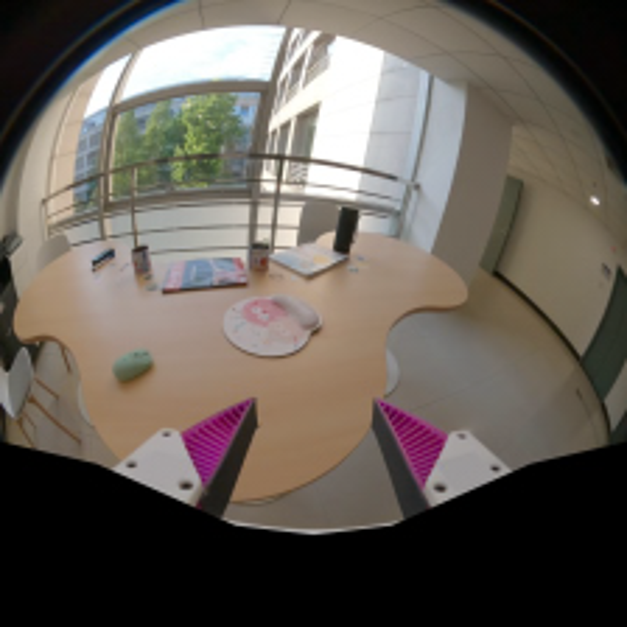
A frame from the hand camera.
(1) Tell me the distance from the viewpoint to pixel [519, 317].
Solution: 274.1 centimetres
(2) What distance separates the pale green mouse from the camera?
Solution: 38.8 centimetres
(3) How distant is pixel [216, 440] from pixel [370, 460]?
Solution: 124.8 centimetres
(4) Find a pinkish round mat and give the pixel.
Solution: [272, 326]
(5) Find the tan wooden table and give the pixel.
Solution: [169, 393]
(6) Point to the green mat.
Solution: This photo doesn't show any green mat.
